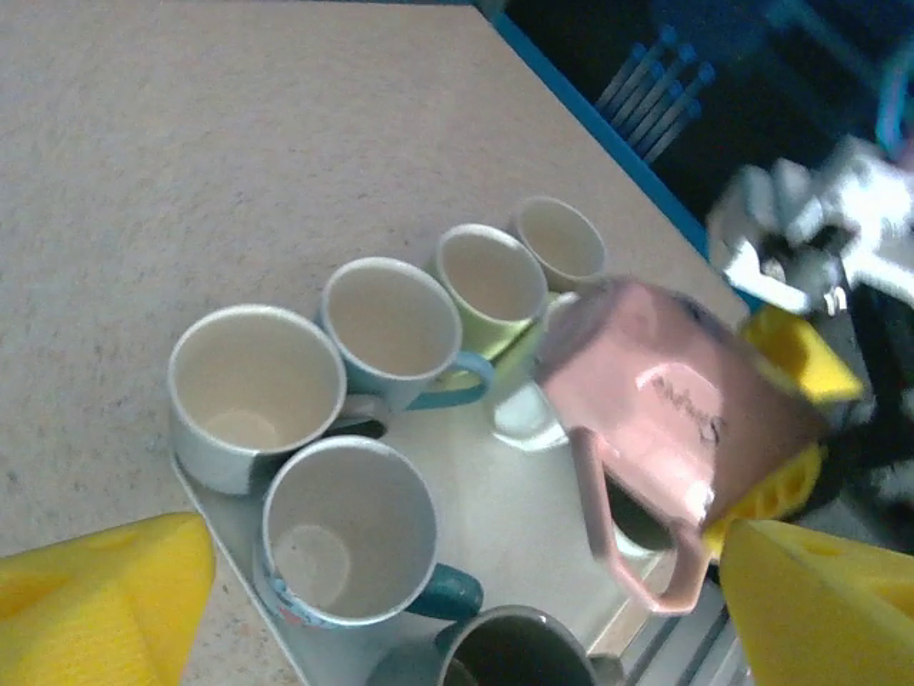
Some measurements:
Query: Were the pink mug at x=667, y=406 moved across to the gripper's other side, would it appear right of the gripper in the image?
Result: No
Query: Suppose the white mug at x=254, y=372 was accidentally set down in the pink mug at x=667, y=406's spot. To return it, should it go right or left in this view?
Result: Left
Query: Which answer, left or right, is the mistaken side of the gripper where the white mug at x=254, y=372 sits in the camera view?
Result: Right
